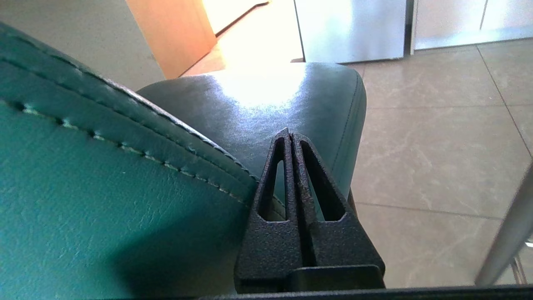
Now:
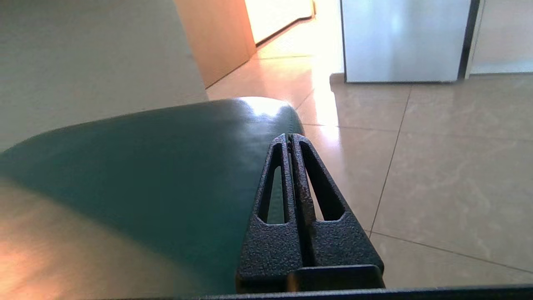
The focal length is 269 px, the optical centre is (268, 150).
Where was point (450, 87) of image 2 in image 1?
[398, 63]
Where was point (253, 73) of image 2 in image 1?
[216, 65]
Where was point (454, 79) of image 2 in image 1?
[401, 55]
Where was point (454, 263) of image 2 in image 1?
[404, 217]
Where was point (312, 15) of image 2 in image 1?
[268, 1]
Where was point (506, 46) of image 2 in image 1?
[441, 22]
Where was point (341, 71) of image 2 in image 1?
[300, 56]
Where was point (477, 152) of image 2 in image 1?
[421, 120]
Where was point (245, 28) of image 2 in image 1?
[202, 19]
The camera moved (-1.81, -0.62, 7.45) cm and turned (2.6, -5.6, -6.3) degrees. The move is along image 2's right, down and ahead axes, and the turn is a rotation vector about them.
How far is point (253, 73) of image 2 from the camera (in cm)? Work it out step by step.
Same point in image 1: (216, 65)
Lens distortion: small
With the camera's turn undone = (216, 65) rotated by (-2.6, 5.6, 6.3) degrees = (252, 76)
Parallax in y = 76 - 73 = 3 px, too small to triangulate
Depth by eye ≈ 243.9 cm
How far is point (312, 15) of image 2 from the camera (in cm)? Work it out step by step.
Same point in image 1: (268, 1)
Lens distortion: small
With the camera's turn undone = (268, 1) rotated by (-2.6, 5.6, 6.3) degrees = (309, 18)
Parallax in x = 309 - 312 = -3 px, too small to triangulate
Depth by eye ≈ 402.9 cm
